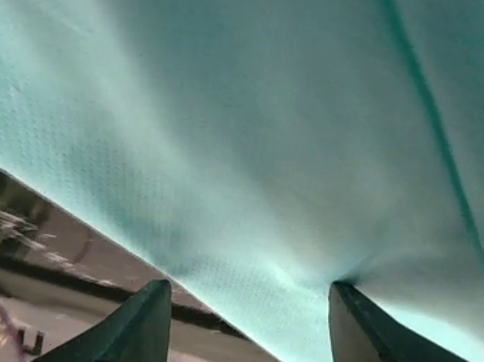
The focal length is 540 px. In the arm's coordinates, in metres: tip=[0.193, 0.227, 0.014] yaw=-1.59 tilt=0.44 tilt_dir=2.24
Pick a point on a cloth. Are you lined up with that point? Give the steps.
Cloth: at (407, 90)
Going straight down, the gripper lands at: (257, 266)
Gap right in the picture ~ 0.022 m
Gap up in the picture ~ 0.065 m
Picture right, in the arm's axes = (cos(yaw), sin(yaw)) = (cos(-1.59), sin(-1.59)) = (-0.019, -1.000)
Picture up, in the arm's axes = (-sin(yaw), cos(yaw)) = (1.000, -0.019)
Move = gap right * picture right + gap up * picture up = 0.022 * (-0.019, -1.000) + 0.065 * (1.000, -0.019) = (0.065, -0.023) m
Target = tip + move = (0.193, 0.227) + (0.065, -0.023) = (0.258, 0.204) m
Distance to move = sqrt(0.065**2 + (-0.023)**2) = 0.069 m
Lined up (within 0.02 m)? 0.069 >= 0.02, so no
